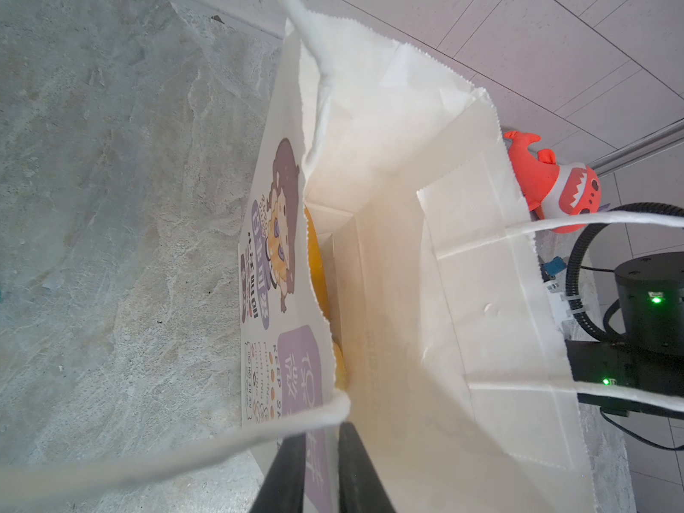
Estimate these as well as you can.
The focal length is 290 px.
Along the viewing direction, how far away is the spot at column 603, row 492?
Depth: 55.2 centimetres.

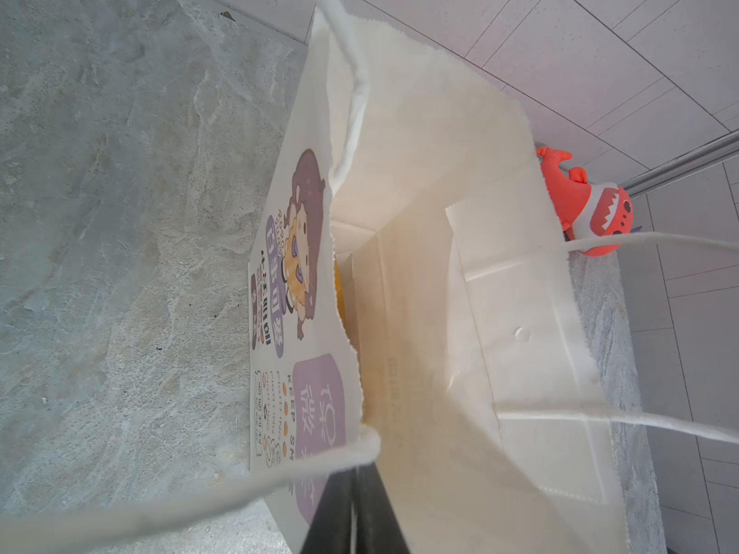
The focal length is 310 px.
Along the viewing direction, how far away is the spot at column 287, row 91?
Depth: 43.0 centimetres.

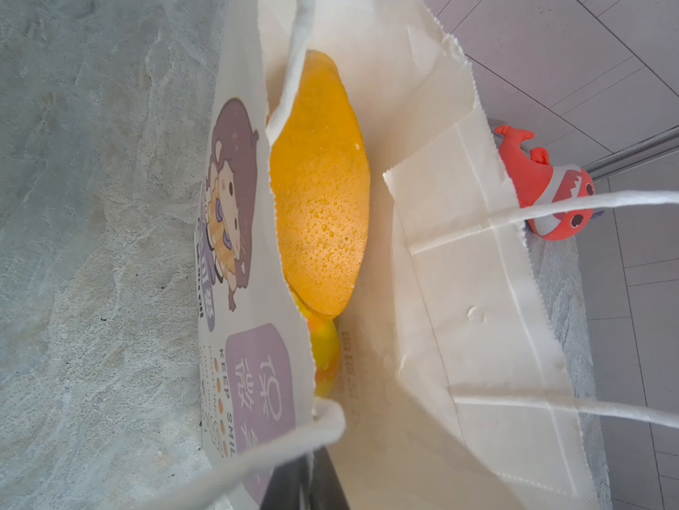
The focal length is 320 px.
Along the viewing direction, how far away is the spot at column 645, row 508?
Depth: 66.1 centimetres.

